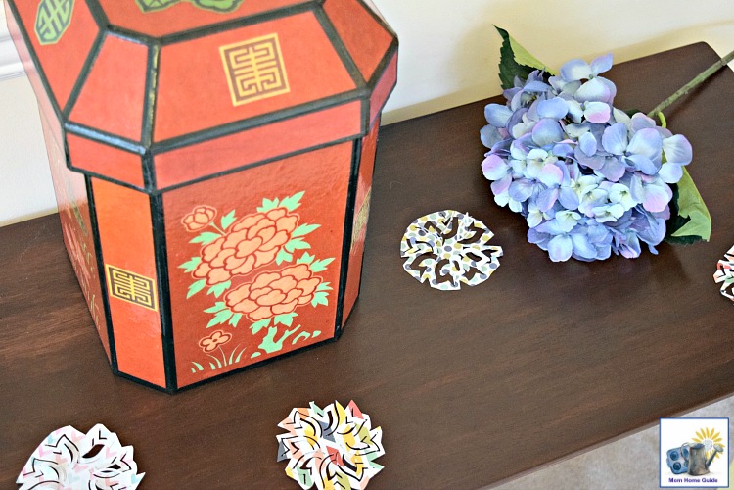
The green leaf on stem near x=688, y=214 is at a depth of 1005 mm.
The distance between the lens and the paper snowflake cutout near x=449, y=250 is 1040 mm.
The purple hydrangea blossom flower near x=580, y=165 is at a depth of 991 mm.
Straight-line distance, pixel x=434, y=258 to the green leaf on stem near x=688, y=214: 194 mm.
Relative to the camera, pixel x=434, y=258 sits at a depth of 1034 mm.
The estimated depth of pixel x=190, y=286 from the camera is 862 mm.
